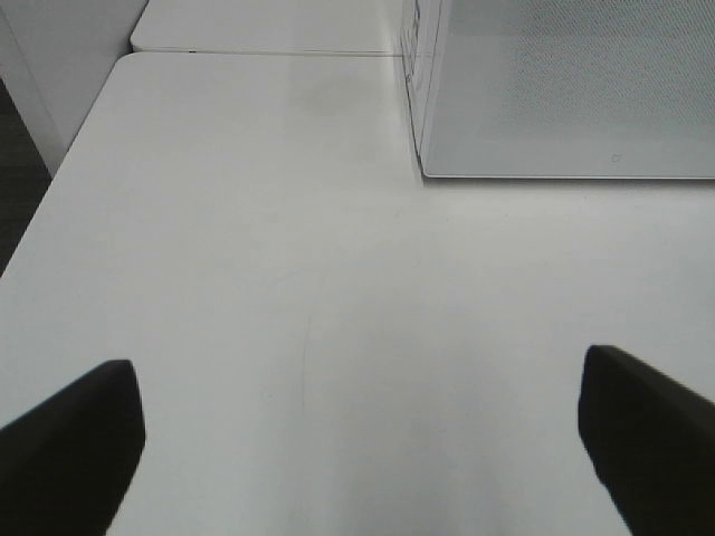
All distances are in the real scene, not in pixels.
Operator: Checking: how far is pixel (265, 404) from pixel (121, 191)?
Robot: Around 26.7 centimetres.
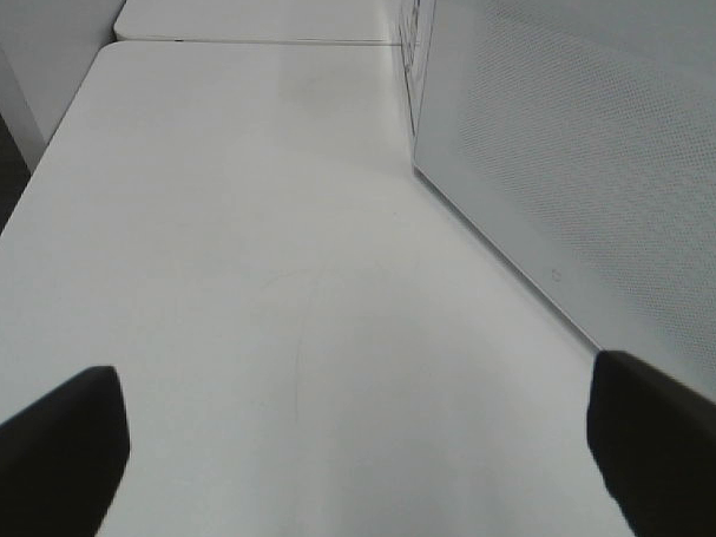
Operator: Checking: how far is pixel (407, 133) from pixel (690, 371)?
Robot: Around 34.1 centimetres.
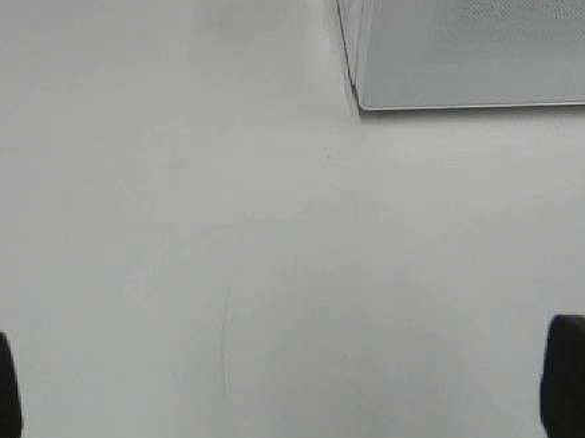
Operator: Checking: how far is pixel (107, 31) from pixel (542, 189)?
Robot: Around 40.8 centimetres.
